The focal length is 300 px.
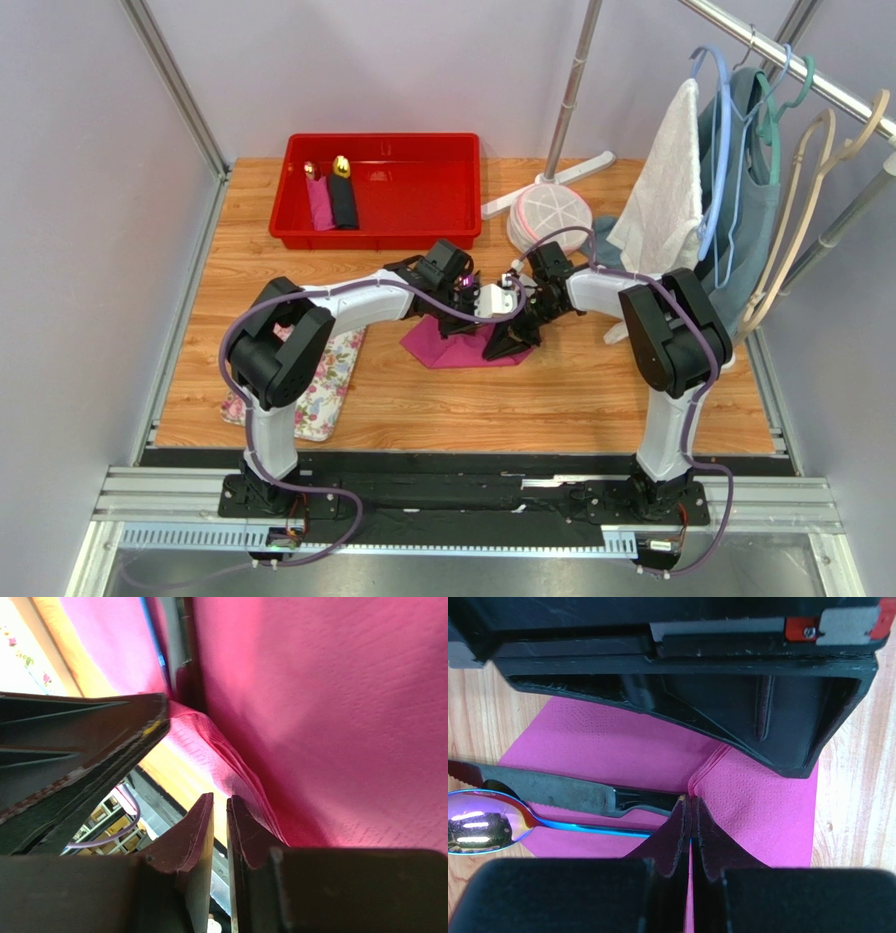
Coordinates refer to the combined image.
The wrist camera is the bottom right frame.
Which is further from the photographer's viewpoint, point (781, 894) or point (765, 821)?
point (765, 821)

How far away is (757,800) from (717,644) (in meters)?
0.113

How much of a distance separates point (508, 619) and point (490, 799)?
0.454ft

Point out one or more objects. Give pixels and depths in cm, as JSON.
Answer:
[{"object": "napkin", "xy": [755, 800], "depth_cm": 16.3}, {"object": "knife", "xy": [552, 790], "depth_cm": 18.0}]

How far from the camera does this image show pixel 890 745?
0.150m

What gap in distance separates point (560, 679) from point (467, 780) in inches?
5.23

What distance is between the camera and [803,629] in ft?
0.189

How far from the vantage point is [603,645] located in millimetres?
75

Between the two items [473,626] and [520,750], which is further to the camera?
[520,750]

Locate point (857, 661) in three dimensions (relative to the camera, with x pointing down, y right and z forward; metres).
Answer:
(-0.023, 0.041, 0.065)

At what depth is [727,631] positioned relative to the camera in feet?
0.205

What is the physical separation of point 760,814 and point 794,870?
0.137 m

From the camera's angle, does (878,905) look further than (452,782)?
No

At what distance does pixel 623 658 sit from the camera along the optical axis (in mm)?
77

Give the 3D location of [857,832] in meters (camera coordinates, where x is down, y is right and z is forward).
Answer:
(0.038, 0.103, 0.160)

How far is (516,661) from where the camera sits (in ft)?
0.275

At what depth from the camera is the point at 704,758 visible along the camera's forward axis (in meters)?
0.165

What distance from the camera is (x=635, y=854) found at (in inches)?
3.26
